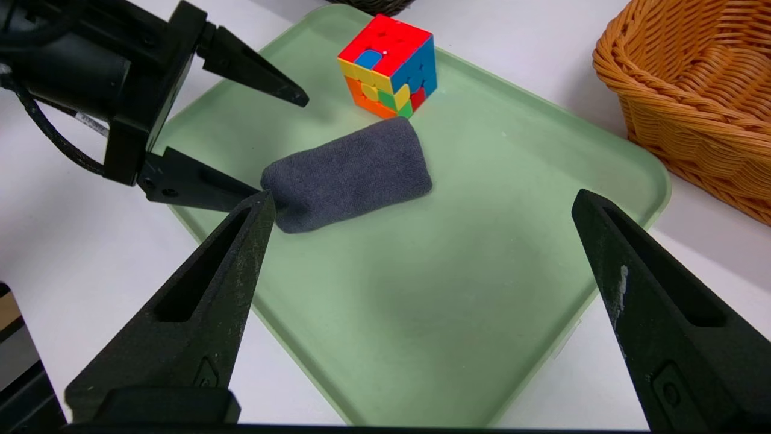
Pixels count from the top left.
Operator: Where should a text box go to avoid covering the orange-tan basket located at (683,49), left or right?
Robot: Left.
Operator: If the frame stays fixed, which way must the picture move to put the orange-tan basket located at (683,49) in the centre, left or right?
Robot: Left.
